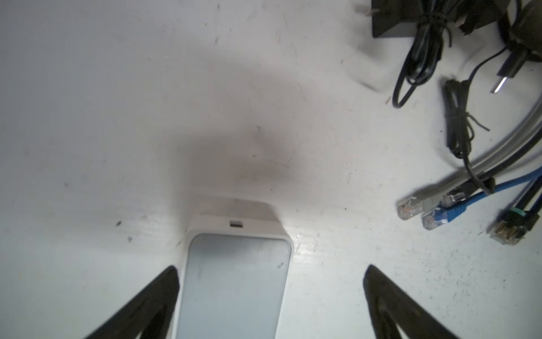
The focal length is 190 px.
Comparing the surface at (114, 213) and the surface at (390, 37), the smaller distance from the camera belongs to the surface at (114, 213).
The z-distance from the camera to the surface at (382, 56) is fifteen centimetres.
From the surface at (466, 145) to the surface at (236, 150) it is twenty centimetres.
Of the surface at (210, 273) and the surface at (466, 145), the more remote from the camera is the surface at (466, 145).
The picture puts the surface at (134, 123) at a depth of eleven centimetres.
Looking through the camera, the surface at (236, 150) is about thirteen centimetres away.
